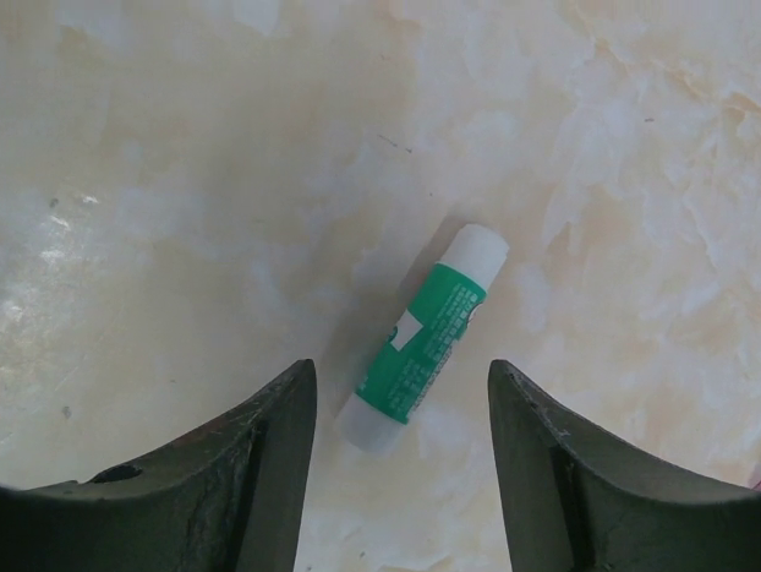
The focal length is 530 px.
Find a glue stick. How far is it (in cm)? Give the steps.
Pixel: (383, 403)
Endpoints: (356, 445), (490, 231)
Span in pixels = √((490 − 356)² + (445 − 231)²) = 252 px
Actual span ≈ 7.8 cm
Depth = focal length × actual span / span in pixels = 530 × 7.8 / 252 = 16.4 cm
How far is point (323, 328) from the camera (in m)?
0.163
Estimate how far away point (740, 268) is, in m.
0.237
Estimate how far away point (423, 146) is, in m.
0.169
